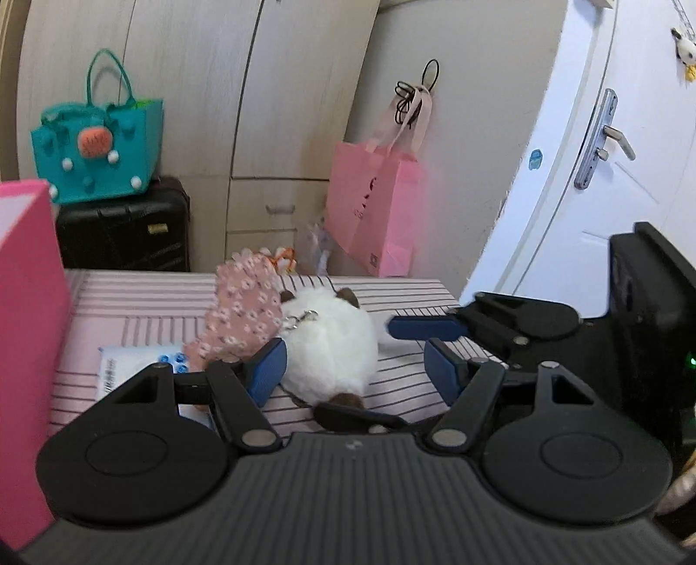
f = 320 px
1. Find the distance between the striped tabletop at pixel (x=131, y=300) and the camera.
23.6 cm
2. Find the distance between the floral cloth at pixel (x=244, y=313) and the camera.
16.3 cm
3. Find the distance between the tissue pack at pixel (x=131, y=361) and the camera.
17.3 cm
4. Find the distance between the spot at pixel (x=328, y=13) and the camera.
72.5 cm
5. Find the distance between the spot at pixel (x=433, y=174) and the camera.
65.1 cm
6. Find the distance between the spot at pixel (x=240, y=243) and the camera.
106.1 cm
